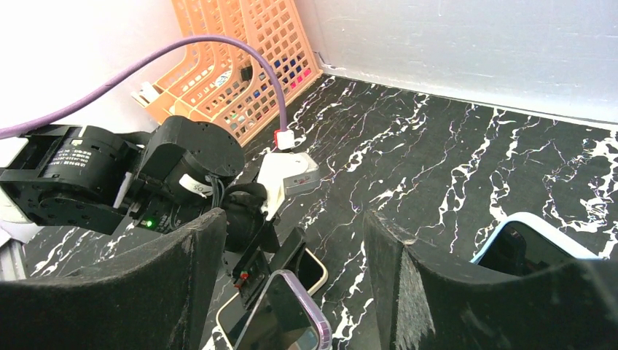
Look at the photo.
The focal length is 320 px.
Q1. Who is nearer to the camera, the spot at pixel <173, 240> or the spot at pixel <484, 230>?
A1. The spot at pixel <173, 240>.

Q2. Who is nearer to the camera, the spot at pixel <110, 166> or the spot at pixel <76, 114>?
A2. The spot at pixel <110, 166>.

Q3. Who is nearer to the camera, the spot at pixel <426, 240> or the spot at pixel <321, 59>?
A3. The spot at pixel <426, 240>.

